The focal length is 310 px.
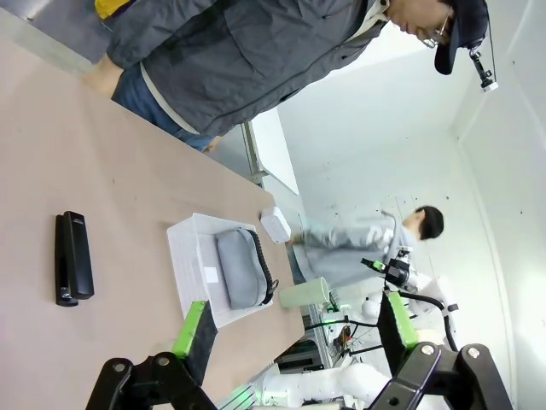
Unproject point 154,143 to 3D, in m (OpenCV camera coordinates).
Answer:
(-0.255, -0.142, 0.625)

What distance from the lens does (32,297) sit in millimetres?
280

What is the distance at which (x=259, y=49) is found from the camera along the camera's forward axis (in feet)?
1.95

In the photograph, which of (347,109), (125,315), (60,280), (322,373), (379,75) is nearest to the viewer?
(60,280)

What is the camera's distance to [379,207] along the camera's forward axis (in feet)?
11.81

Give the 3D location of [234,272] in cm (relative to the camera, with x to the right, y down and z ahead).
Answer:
(-8.9, 14.5, 69.7)

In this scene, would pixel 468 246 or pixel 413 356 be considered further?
pixel 468 246

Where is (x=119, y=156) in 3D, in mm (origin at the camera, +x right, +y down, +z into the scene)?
(-278, -95, 507)

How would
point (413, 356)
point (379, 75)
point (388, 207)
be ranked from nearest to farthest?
point (413, 356), point (379, 75), point (388, 207)

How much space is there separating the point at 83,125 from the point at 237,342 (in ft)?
1.91

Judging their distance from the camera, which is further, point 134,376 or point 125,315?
point 125,315

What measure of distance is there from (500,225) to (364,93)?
209.8 cm

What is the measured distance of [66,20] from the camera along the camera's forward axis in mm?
1270

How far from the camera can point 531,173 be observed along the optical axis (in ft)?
6.82

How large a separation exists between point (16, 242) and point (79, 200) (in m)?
0.13

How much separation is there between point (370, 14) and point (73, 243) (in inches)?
27.79

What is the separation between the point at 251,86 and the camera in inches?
26.84

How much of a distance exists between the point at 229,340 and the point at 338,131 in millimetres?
3024

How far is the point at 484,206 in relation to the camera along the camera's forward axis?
3069 millimetres

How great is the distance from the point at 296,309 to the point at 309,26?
1001 mm

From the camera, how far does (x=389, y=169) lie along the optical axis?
11.925ft

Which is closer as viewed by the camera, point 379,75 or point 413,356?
point 413,356

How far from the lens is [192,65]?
0.62m
